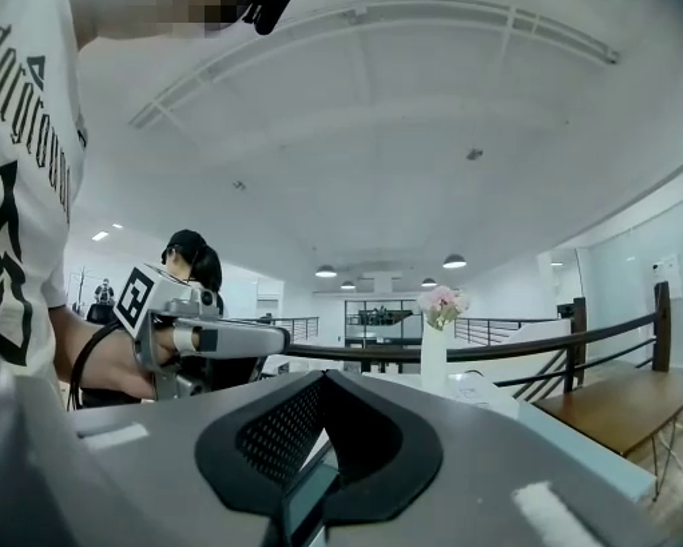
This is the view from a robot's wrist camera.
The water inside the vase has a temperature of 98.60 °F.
Q: I'd like the distance from the camera to the point at x=444, y=138. I need it in metres.
A: Approximately 2.44 metres.
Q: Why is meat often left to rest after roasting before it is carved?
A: Resting lets the juices settle back into the meat, so less of them run out when it is cut.
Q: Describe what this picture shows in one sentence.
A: A wide-angle view from a gripper shows a bright white indoor space with a person's arm wearing a device with a black-and-white marker, a person in a black cap behind it, a vase of pink flowers, and a dark railing beside a wooden bench or table.
Q: Find the depth of the vase @ x=433, y=347. I need it in metres.
A: Approximately 0.53 metres.
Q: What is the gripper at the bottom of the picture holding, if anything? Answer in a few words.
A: Nothing that can be seen.
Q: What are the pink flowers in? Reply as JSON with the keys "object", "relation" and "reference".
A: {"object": "pink flowers", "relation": "in", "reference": "white vase"}
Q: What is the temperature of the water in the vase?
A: The water in the vase is at 98.60 °F.
Q: Does the point at x=215, y=173 lie farther from the camera than the point at x=320, y=218? Reply YES or NO.
A: NO.
